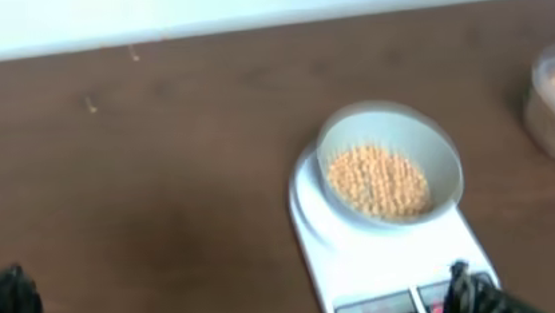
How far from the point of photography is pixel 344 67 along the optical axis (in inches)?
22.50

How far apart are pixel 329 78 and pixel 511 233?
0.866ft

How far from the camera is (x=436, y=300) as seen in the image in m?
0.370

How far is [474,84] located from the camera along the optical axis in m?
0.570

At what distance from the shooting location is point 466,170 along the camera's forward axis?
48.2cm

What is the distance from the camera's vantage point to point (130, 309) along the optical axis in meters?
0.359

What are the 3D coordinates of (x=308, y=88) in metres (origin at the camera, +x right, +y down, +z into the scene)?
(0.037, -0.084, 0.541)

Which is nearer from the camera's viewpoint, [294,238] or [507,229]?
[294,238]

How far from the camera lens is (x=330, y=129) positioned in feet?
1.273

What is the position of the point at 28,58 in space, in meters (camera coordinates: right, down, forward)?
(-0.324, -0.128, 0.535)

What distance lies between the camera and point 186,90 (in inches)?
20.57

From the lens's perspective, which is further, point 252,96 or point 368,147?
point 252,96

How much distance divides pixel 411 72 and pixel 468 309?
52.0cm

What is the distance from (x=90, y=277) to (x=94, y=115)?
0.197m

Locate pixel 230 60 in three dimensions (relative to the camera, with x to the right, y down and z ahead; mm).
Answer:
(-62, -125, 562)

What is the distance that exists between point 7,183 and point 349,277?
13.63 inches

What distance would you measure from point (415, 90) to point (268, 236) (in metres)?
0.278

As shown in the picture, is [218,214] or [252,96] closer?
[218,214]

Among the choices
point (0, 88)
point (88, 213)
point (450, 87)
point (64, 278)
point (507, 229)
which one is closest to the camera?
point (64, 278)

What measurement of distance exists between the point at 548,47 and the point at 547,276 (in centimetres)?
36.5

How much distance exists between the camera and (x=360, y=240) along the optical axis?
0.372 m

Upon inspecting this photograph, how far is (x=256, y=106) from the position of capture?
0.516 meters

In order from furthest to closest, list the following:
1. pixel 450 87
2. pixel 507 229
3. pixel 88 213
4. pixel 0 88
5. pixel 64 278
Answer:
pixel 450 87 → pixel 0 88 → pixel 507 229 → pixel 88 213 → pixel 64 278
